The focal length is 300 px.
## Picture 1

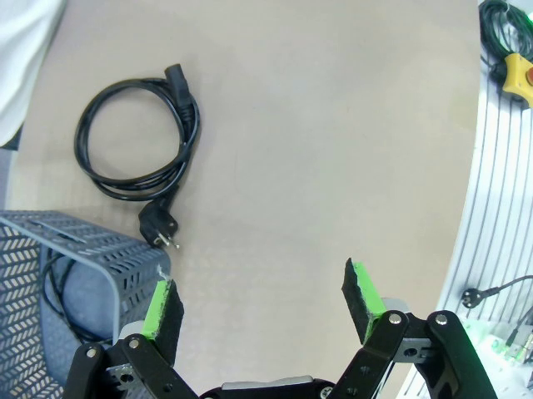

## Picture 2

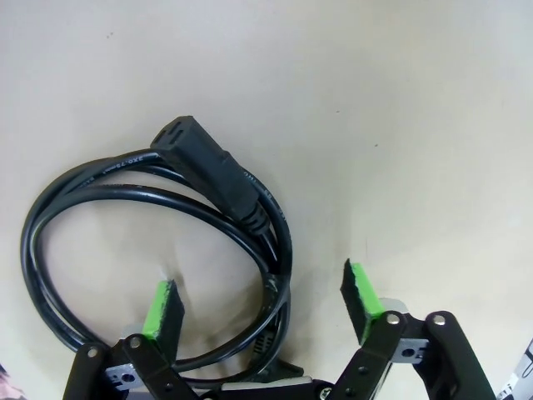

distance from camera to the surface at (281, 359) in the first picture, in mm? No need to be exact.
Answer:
315 mm.
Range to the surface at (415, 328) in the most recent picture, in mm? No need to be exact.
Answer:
95 mm.
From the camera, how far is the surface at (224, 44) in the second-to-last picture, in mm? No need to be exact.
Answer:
306 mm.
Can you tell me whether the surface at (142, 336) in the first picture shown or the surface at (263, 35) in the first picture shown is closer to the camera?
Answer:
The surface at (142, 336) in the first picture shown.
